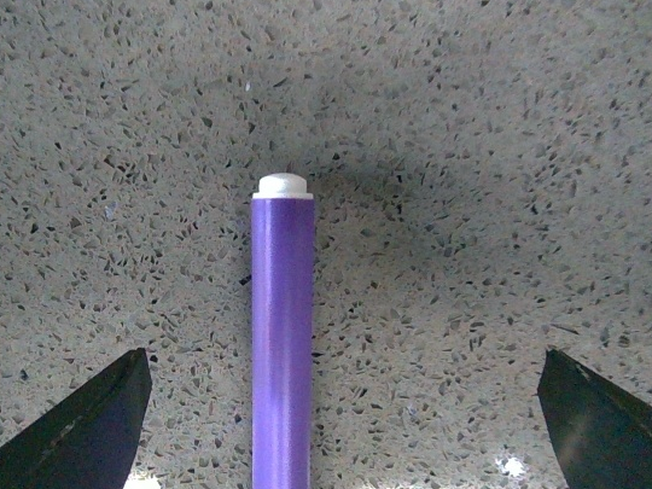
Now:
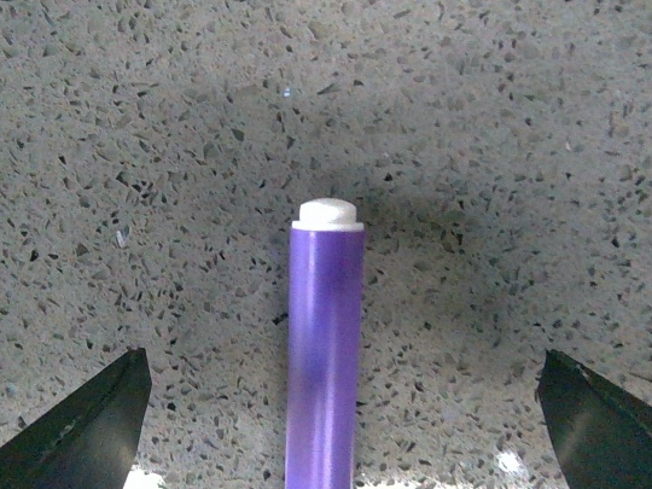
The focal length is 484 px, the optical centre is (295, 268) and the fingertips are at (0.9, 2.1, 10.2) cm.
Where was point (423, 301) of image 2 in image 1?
[369, 263]
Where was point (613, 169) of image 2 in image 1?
[529, 147]
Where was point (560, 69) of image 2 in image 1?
[480, 62]
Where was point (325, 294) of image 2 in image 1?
[281, 259]
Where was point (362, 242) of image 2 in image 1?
[313, 210]
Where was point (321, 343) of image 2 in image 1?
[279, 307]
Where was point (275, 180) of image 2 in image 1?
[239, 160]
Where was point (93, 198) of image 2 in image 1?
[84, 178]
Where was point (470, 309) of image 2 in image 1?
[410, 270]
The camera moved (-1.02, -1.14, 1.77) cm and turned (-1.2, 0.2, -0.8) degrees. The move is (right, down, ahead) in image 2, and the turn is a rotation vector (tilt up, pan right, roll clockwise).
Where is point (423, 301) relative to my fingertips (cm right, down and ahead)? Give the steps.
In image 1: (369, 263)
Lens distortion: small
Corrected for the turn = (369, 263) rotated by (1.2, -0.2, 0.8) degrees = (367, 254)
Shift in x = 367 - 423 = -56 px
Pixels from centre = 367 - 295 = 72 px
Depth = (focal length · move right - pixels from centre · move ahead) / shift = (484 · (-1.02) - 72 · 1.77) / (-56) = (-493.68 - 127.44) / (-56) = -621.12 / (-56) = 11.1 cm
Right of the camera = (x - centre x) · depth / focal length = (423 - 295) · 11.1 / 484 = 2.9 cm
Down from the camera = (y - centre y) · depth / focal length = (301 - 268) · 11.1 / 484 = 0.8 cm
Offset = (right, down, depth) - fingertips = (2.9, 0.8, 11.1) - (0.9, 2.1, 10.2) = (2.0, -1.3, 0.9) cm
Would closing now pinch that exact spot? maybe
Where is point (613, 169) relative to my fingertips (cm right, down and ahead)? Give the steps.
In image 1: (529, 147)
Lens distortion: small
Corrected for the turn = (529, 147) rotated by (1.2, -0.2, 0.8) degrees = (530, 140)
Shift in x = 530 - 613 = -83 px
Pixels from centre = 530 - 295 = 235 px
Depth = (focal length · move right - pixels from centre · move ahead) / shift = (484 · (-1.02) - 235 · 1.77) / (-83) = (-493.68 - 415.95) / (-83) = -909.63 / (-83) = 11.0 cm
Right of the camera = (x - centre x) · depth / focal length = (613 - 295) · 11.0 / 484 = 7.2 cm
Down from the camera = (y - centre y) · depth / focal length = (169 - 268) · 11.0 / 484 = -2.2 cm
Offset = (right, down, depth) - fingertips = (7.2, -2.2, 11.0) - (0.9, 2.1, 10.2) = (6.3, -4.3, 0.8) cm
Would closing now pinch that exact spot? no
